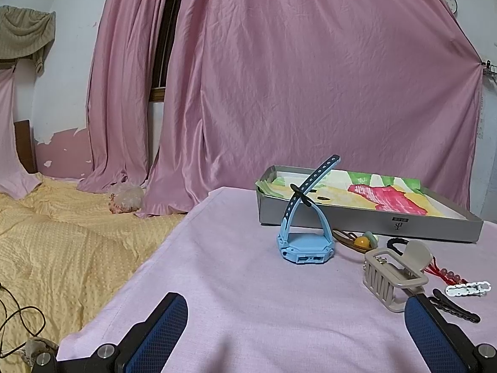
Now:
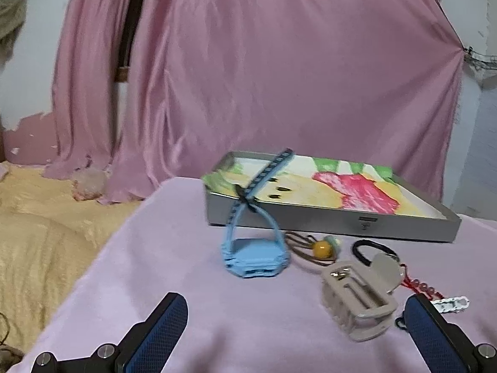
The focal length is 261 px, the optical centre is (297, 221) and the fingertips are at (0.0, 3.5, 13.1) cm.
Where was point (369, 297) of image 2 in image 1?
[404, 276]
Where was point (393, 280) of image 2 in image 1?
[425, 261]
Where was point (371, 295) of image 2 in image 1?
[406, 275]
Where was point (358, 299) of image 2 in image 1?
[395, 277]
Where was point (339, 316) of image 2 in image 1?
[379, 292]
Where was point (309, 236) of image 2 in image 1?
[350, 233]
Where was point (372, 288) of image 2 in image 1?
[406, 269]
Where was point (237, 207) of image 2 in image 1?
[293, 203]
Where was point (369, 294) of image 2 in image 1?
[404, 275]
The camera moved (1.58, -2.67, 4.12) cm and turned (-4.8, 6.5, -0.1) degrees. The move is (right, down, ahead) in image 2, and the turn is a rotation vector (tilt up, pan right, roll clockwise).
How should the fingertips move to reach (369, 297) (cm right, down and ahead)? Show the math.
Same point in image 1: (404, 276)
Lens distortion: small
Corrected for the turn = (404, 276) rotated by (4.8, -6.5, 0.1) degrees = (370, 252)
Parallax in y = 252 - 297 = -45 px
Pixels from centre = 252 - 221 = 31 px
Depth = (focal length * move down - pixels from centre * move ahead) / parallax = (261 * (-2.67) - 31 * 4.12) / (-45) = (-696.87 - 127.72) / (-45) = -824.59 / (-45) = 18.3 cm
Right of the camera: about 5.4 cm
Down from the camera: about 5.6 cm
Offset = (right, down, depth) - fingertips = (5.4, 5.6, 18.3) - (0.0, 3.5, 13.1) = (5.4, 2.1, 5.2) cm
Would closing now pinch that exact spot? no
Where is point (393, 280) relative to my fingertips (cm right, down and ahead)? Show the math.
Same point in image 1: (425, 261)
Lens distortion: large, but it has little effect on this depth
Corrected for the turn = (425, 261) rotated by (4.8, -6.5, 0.1) degrees = (389, 238)
Parallax in y = 238 - 280 = -42 px
Pixels from centre = 238 - 221 = 17 px
Depth = (focal length * move down - pixels from centre * move ahead) / parallax = (261 * (-2.67) - 17 * 4.12) / (-42) = (-696.87 - 70.04) / (-42) = -766.91 / (-42) = 18.3 cm
Right of the camera: about 7.3 cm
Down from the camera: about 4.4 cm
Offset = (right, down, depth) - fingertips = (7.3, 4.4, 18.3) - (0.0, 3.5, 13.1) = (7.3, 0.9, 5.2) cm
Would closing now pinch that exact spot? no
